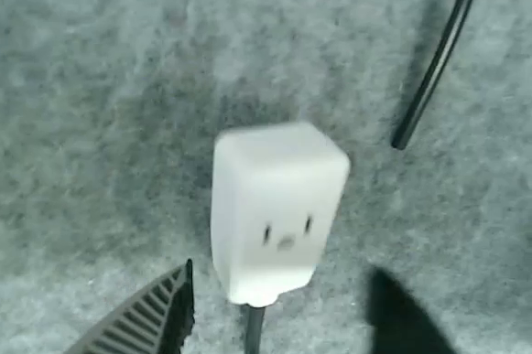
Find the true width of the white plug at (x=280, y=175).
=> To fit around the white plug at (x=280, y=175), the fingers should spread 3.3 cm.
